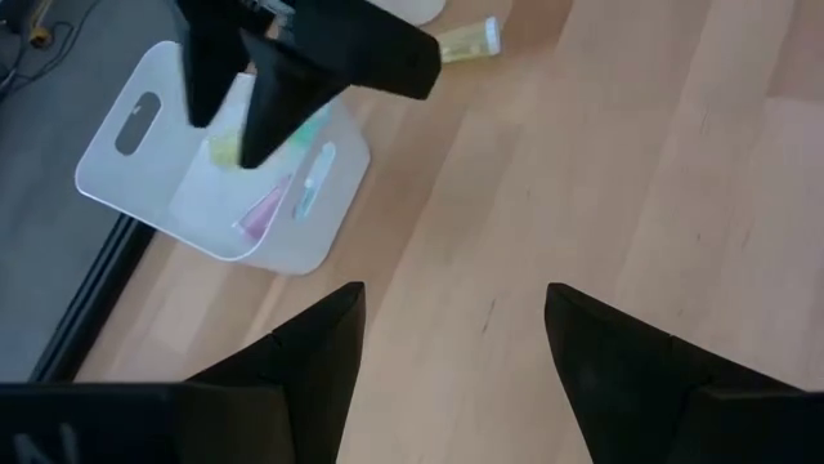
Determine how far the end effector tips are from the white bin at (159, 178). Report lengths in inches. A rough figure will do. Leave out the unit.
13
